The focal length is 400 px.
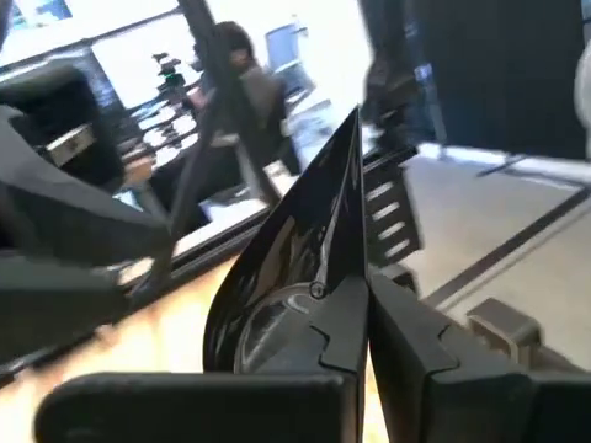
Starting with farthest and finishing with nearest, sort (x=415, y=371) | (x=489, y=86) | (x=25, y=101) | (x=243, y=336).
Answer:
1. (x=489, y=86)
2. (x=25, y=101)
3. (x=243, y=336)
4. (x=415, y=371)

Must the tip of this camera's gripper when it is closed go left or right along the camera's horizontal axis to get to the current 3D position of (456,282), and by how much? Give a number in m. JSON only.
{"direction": "right", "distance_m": 0.647}

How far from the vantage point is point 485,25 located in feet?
6.55

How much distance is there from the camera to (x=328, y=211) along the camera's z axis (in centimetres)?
11.9

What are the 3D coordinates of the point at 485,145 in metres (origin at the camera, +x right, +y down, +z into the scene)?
(1.181, -0.470, 2.378)

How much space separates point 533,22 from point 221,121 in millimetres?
1904

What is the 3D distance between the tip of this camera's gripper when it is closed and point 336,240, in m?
0.02

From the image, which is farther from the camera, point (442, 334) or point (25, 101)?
point (25, 101)

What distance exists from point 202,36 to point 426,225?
5.712ft

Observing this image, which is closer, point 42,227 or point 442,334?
point 442,334

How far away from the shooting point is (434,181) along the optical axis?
2469mm

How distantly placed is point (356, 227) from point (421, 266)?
176.8 cm

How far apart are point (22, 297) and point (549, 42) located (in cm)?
225.0

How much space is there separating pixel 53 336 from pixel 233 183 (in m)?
2.18

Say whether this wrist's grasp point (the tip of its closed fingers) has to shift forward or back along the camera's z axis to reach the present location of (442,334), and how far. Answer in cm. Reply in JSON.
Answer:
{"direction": "back", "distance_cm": 4.0}

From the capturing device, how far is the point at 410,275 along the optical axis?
0.44 metres

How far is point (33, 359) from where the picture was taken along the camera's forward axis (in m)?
0.57

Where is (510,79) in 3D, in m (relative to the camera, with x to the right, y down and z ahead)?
(1.144, -0.759, 2.025)

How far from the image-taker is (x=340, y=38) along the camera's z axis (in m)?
3.11

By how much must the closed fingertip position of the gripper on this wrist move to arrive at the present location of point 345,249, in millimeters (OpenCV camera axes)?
(-6, -12, 6)

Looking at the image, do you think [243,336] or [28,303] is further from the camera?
[243,336]

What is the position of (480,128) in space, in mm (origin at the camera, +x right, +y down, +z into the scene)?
(1136, -570, 2350)

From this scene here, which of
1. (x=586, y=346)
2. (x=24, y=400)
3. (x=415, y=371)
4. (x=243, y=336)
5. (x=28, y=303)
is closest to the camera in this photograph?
(x=415, y=371)

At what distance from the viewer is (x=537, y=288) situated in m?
1.40

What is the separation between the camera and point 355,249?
4.37 inches

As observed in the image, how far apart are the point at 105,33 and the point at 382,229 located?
315.2 cm

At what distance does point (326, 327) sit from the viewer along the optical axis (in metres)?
0.07
